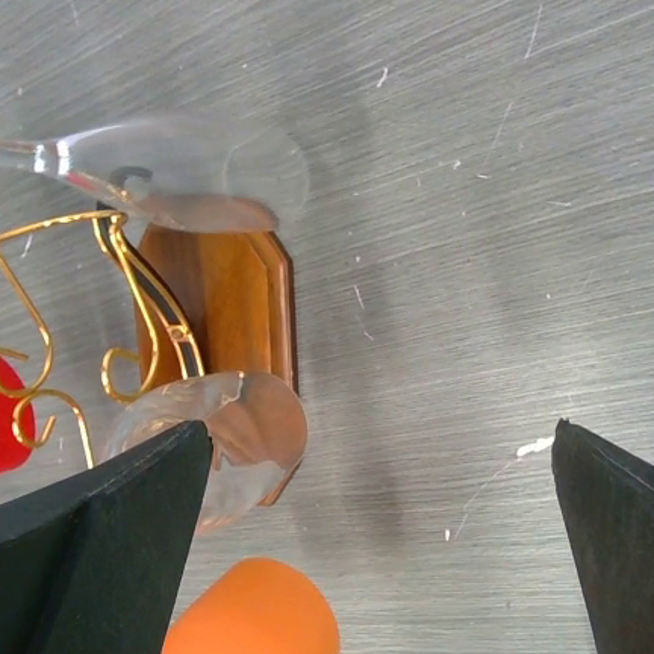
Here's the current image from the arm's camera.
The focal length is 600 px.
### Would the curled hook at (23, 438) have to move rightward in the picture to reach its centre?
Yes

### Would telling the robot to swing its gripper leftward in the camera frame send it toward it or away from it, with respect to the curled hook at (23, 438)?
Toward it

